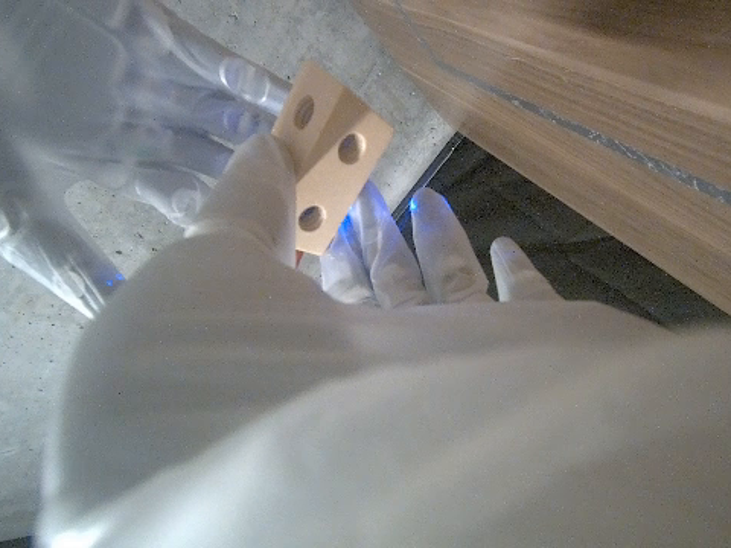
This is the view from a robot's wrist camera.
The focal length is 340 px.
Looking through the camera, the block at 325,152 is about 5 in away.
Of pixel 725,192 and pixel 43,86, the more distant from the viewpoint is pixel 725,192.
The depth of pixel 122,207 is 26 in.
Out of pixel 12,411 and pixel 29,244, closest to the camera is pixel 29,244.
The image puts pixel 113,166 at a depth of 7 in.
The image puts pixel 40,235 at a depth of 7 in.
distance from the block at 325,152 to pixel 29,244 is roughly 6 in
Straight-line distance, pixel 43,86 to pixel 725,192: 15 in.
